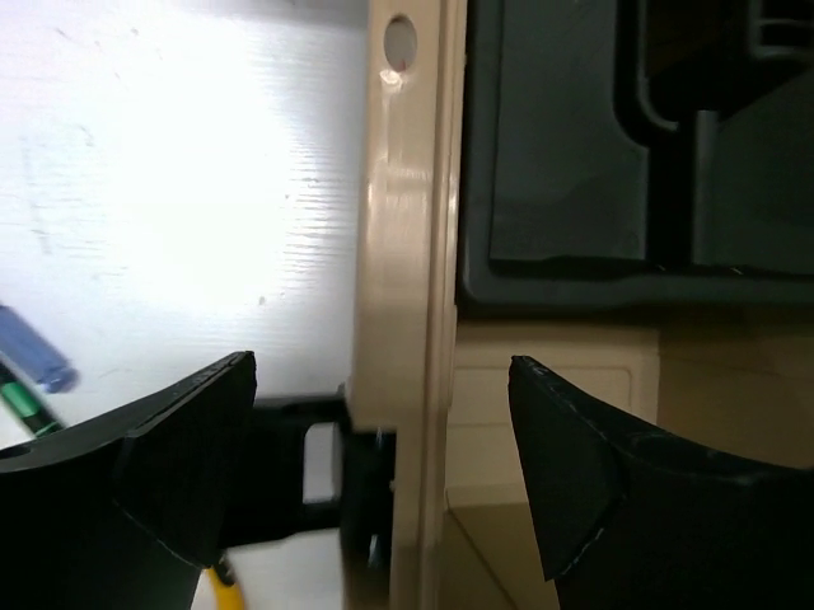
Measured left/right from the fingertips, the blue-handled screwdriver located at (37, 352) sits 7.3in left.
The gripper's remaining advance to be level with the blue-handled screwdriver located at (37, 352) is 2.6in.
